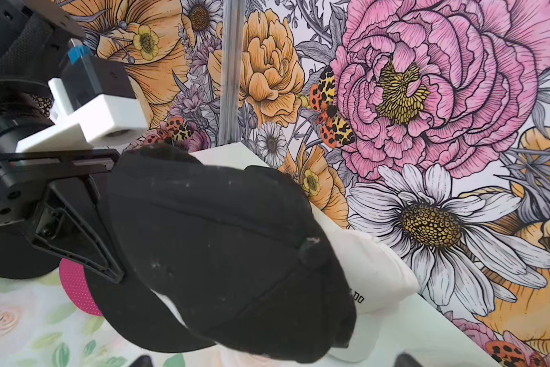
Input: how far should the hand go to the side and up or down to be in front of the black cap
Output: 0.029 m to the left, 0.006 m up
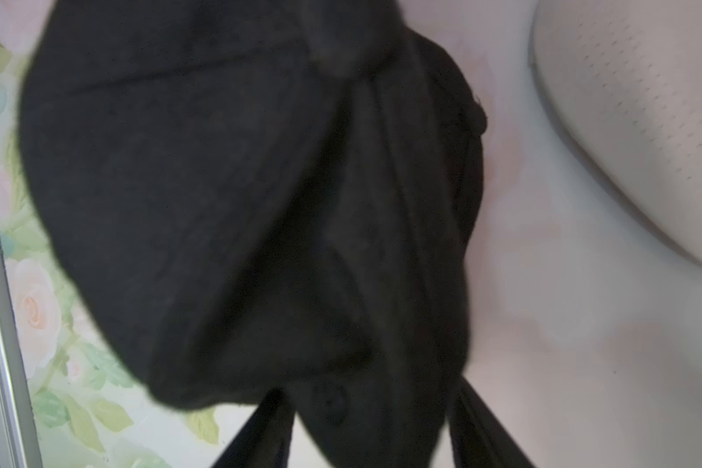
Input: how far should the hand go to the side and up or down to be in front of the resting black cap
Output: 0.024 m to the left, 0.074 m up
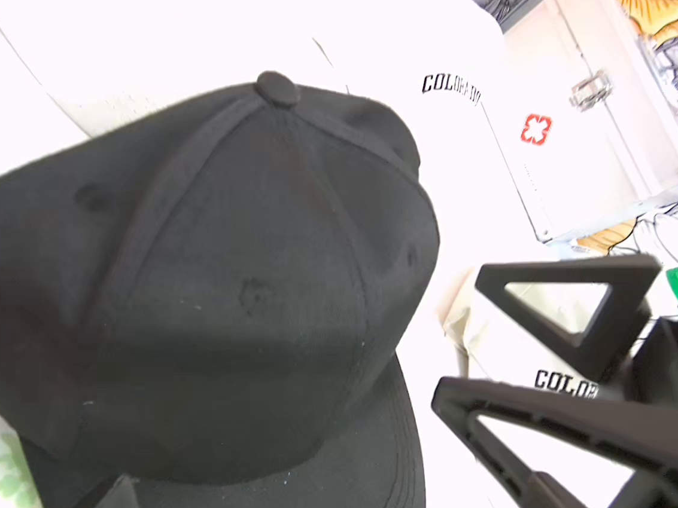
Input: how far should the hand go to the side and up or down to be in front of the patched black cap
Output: 0.044 m to the left, 0.034 m up
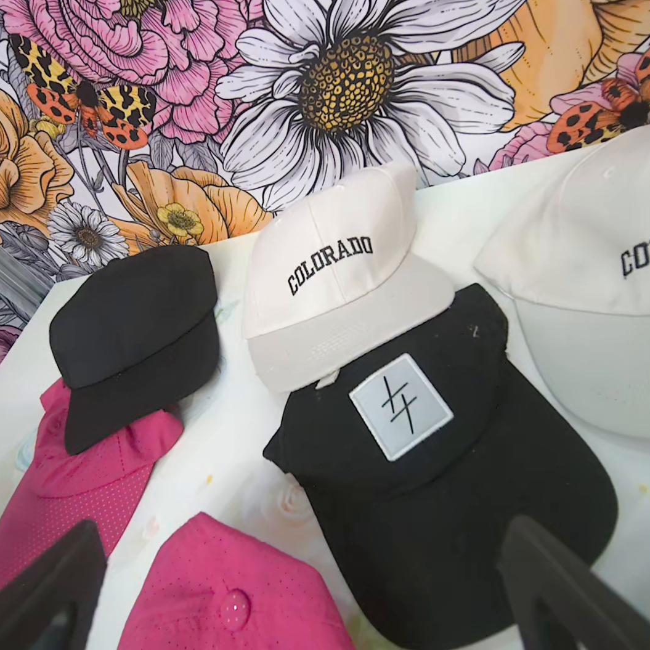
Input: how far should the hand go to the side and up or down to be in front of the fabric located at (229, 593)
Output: 0.039 m to the left, 0.134 m down
